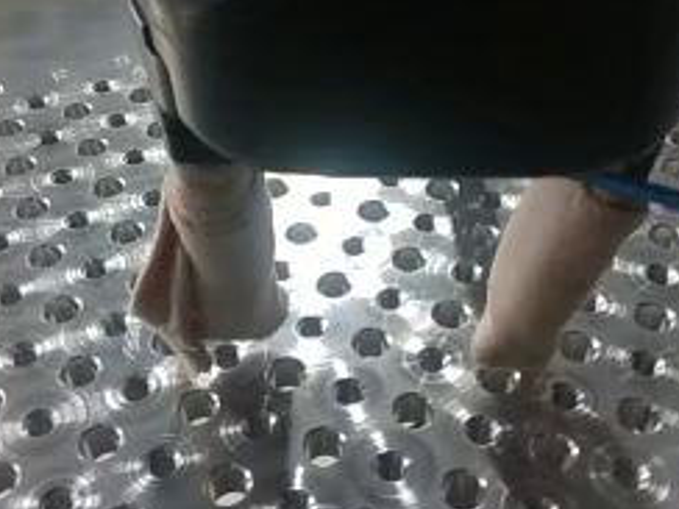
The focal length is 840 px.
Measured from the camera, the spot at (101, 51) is 281 mm away.
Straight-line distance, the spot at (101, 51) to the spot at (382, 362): 160 mm.
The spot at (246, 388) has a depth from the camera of 178 mm.
